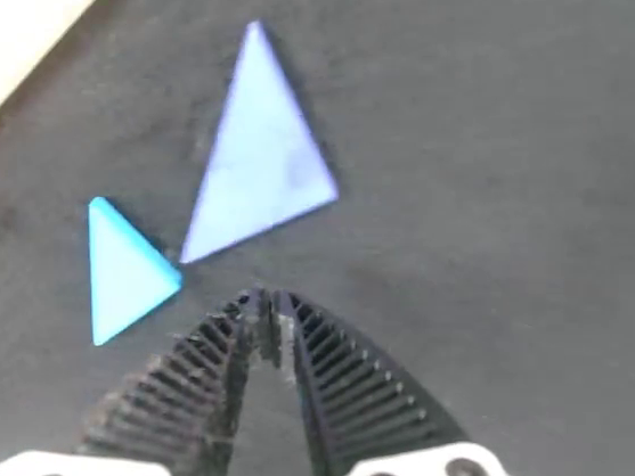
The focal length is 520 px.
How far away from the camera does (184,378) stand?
97mm

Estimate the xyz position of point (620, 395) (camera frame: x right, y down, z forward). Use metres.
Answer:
(0.109, 0.057, 0.191)

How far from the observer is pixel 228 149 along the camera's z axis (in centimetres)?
14.2

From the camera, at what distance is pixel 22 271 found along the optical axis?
157mm

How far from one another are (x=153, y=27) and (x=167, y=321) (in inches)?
3.48

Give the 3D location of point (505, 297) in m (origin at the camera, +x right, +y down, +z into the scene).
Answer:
(0.060, 0.019, 0.168)

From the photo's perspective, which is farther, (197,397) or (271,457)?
(271,457)

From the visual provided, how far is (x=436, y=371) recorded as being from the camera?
7.13 inches

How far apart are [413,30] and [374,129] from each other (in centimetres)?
2.6

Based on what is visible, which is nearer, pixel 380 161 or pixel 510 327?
pixel 380 161

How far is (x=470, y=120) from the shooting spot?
0.14 metres

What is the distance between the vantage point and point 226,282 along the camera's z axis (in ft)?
0.53

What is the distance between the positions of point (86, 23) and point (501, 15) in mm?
102

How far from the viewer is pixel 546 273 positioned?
0.16 meters

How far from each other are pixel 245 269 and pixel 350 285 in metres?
0.03

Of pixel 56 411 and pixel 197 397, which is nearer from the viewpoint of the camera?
pixel 197 397

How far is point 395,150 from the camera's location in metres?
0.14
